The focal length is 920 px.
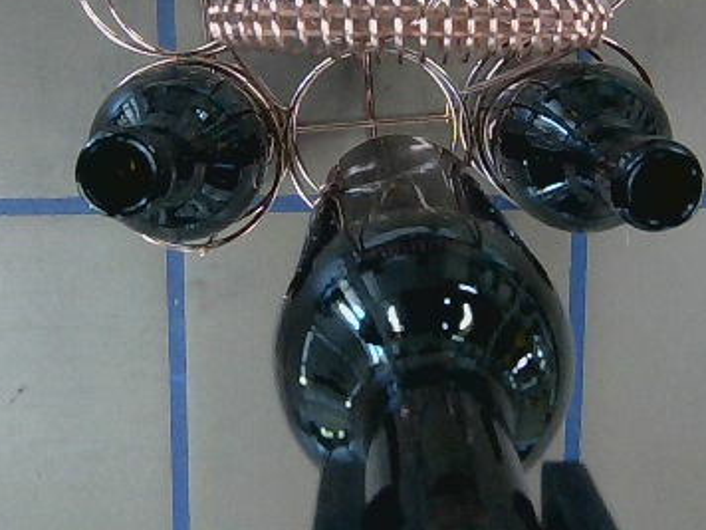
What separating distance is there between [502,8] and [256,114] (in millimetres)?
186

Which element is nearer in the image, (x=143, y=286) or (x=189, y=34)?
(x=189, y=34)

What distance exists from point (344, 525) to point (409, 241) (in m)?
0.088

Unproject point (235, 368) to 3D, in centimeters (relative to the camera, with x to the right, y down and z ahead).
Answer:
(-7.0, 6.1, 55.9)

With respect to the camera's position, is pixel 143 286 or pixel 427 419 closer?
pixel 427 419

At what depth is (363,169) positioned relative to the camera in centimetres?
30.3

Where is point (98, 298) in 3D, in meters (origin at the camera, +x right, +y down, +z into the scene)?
(-0.149, 0.019, 0.549)

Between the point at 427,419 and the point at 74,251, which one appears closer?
the point at 427,419

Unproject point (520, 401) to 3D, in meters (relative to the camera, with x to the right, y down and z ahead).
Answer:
(0.036, 0.029, 0.200)

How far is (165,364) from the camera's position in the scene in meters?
0.558

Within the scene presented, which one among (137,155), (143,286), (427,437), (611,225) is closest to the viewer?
(427,437)

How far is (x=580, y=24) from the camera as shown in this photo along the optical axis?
8.20 inches

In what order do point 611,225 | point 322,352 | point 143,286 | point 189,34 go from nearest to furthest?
point 322,352 < point 611,225 < point 189,34 < point 143,286

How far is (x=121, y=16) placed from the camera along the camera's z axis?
0.513 meters

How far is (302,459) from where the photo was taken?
1.875ft

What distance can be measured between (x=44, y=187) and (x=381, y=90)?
202mm

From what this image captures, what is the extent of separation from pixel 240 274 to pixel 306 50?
1.154 feet

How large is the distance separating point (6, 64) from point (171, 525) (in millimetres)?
290

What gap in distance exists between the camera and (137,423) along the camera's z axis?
56.6cm

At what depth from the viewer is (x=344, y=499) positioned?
145 mm

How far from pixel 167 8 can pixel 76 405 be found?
0.241 metres

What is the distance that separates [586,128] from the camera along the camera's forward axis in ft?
1.134

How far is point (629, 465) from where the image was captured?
0.573 metres
